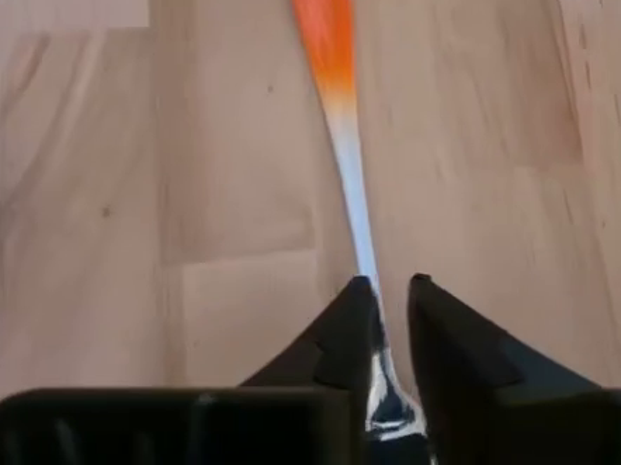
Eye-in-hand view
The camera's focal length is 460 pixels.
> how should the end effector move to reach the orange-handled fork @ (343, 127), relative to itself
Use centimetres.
1.3 cm to the left, 3.0 cm up and 5.1 cm forward, relative to the hand.
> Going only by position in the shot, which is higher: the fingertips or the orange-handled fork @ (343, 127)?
In the shot, the orange-handled fork @ (343, 127) appears higher than the fingertips.
